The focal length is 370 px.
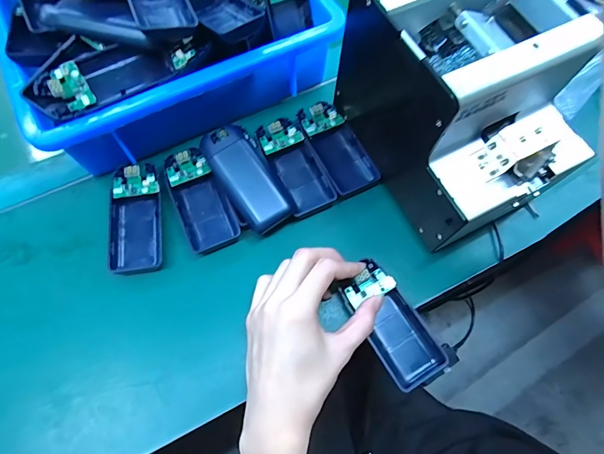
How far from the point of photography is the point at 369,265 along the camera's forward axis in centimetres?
31.9

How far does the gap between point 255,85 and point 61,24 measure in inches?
6.48

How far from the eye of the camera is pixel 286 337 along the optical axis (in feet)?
0.84

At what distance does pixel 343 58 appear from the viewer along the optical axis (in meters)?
0.33

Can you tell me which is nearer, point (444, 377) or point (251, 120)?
point (251, 120)

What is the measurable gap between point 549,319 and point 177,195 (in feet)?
3.63

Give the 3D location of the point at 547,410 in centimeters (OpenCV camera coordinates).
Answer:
(62.8, 47.0, 95.7)

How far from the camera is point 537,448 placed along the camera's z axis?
0.43 meters

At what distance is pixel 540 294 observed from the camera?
3.433 feet

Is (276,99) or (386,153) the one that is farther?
(276,99)

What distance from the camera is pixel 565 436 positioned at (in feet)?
3.05

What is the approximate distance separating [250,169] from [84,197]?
16.5 centimetres

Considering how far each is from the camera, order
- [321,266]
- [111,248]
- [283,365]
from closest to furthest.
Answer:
[283,365]
[321,266]
[111,248]

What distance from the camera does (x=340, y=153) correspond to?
371 millimetres

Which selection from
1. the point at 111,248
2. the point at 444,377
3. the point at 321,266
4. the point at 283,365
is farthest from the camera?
the point at 444,377

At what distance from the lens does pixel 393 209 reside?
1.189ft

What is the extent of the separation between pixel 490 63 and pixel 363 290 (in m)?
0.19

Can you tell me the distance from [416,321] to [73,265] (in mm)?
300

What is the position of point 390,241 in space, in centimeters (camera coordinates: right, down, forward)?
(8.8, 1.4, 37.1)

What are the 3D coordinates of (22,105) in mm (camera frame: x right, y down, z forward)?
(-223, -97, 298)

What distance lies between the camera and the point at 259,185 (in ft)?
1.10

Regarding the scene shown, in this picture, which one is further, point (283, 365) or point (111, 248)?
point (111, 248)

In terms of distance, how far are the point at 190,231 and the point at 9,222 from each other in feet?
0.56
